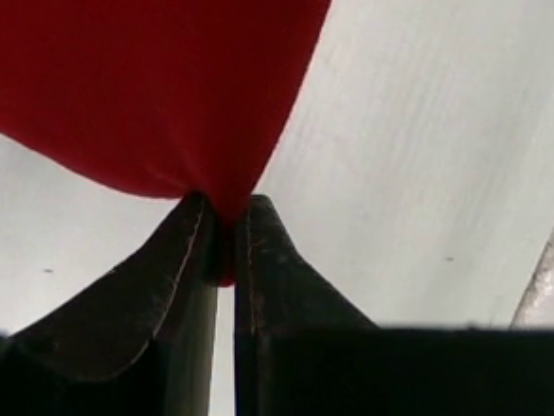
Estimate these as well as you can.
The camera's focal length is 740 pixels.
Operator: depth from camera for the surface at (201,261)
Measure in cm.
Robot: 11.5 centimeters.
Operator: Seen from the camera, which is farther off, the surface at (492,220) or the surface at (137,263)?
Robot: The surface at (492,220).
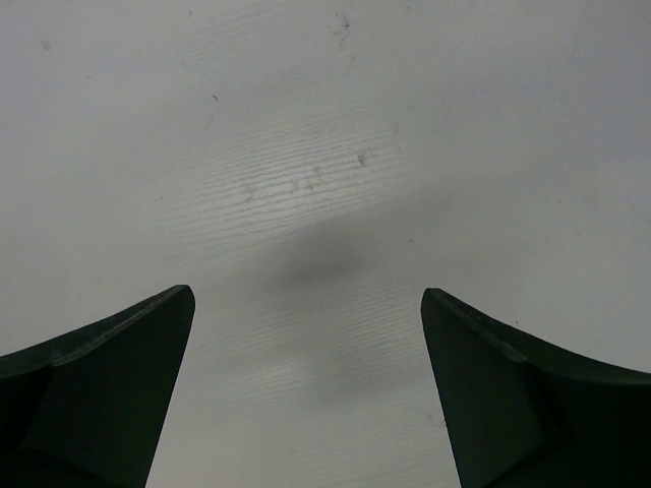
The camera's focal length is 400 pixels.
Operator: depth from camera for the surface at (185,168)
Measure in cm.
Robot: 25.7 centimeters.
Operator: Seen from the camera, which is farther off, the surface at (374,459) or the surface at (127,414)?
Robot: The surface at (374,459).
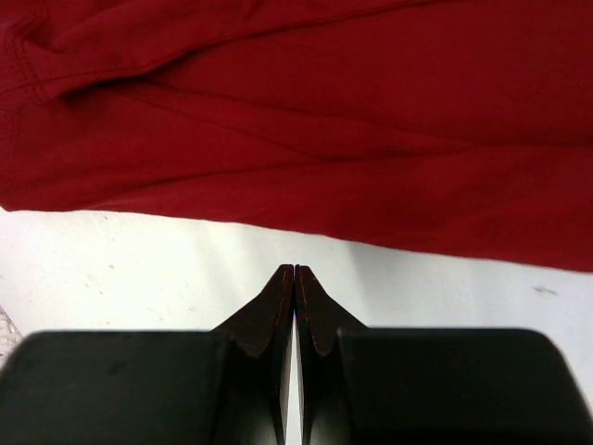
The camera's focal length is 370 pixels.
Operator: depth from camera for the surface at (46,265)
Measure in cm.
Robot: 24.6 centimeters.
Operator: Seen from the camera, which is farther off, the surface at (241,30) or the surface at (529,326)?
Robot: The surface at (529,326).
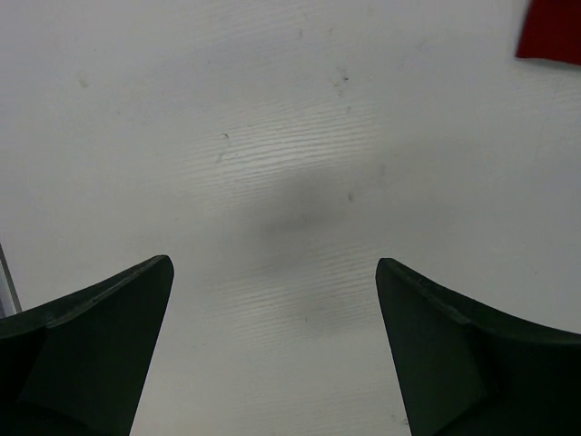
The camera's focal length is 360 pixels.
Operator: depth from camera for the surface at (402,63)
Measure in cm.
Robot: 25.0 centimeters.
Operator: Seen from the camera, which is farther off, the surface at (93,28) or the surface at (67,410)?
Robot: The surface at (93,28).
